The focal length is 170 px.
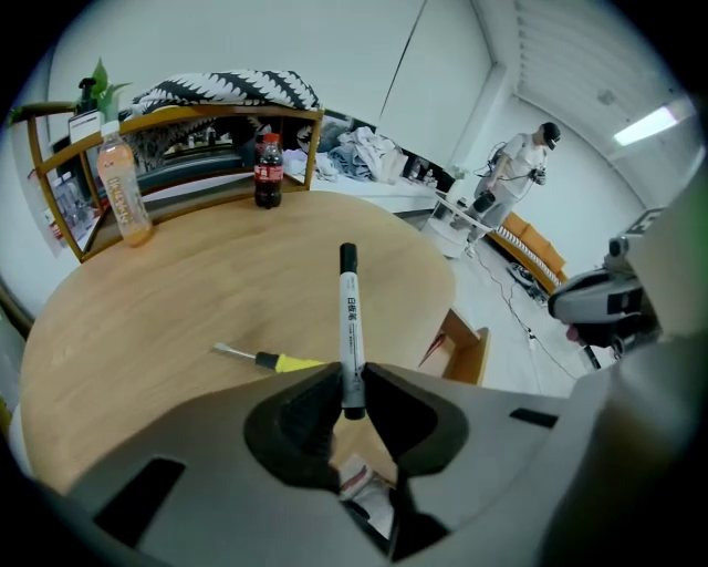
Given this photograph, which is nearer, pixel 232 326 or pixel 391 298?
pixel 232 326

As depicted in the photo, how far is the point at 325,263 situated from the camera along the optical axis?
277 millimetres

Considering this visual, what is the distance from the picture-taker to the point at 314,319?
0.668 ft

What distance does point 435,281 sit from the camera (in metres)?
0.332

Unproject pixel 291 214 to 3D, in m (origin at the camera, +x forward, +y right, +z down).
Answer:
(0.357, -0.139, -0.164)

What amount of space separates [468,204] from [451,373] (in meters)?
1.743

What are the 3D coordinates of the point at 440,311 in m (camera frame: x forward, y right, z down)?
(0.276, 0.159, 0.047)

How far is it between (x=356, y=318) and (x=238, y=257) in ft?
0.736

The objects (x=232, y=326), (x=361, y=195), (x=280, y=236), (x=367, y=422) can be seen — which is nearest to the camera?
(x=367, y=422)

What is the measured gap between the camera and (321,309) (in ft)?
0.709

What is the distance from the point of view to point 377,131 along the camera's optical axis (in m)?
0.946

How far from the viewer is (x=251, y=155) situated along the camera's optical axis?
1.933 feet

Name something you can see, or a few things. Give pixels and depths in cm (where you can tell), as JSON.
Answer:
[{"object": "orange drink bottle", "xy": [123, 189]}, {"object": "wooden rack", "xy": [180, 113]}, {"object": "cola bottle", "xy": [267, 172], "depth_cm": 28.1}, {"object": "black cap", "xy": [349, 259], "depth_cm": 14.5}, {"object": "person", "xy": [520, 167]}]

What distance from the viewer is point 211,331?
0.502 feet

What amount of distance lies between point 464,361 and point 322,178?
969mm

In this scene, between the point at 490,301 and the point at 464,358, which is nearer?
the point at 464,358

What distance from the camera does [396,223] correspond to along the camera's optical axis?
1.572 ft

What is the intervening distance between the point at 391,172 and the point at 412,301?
1.190 m
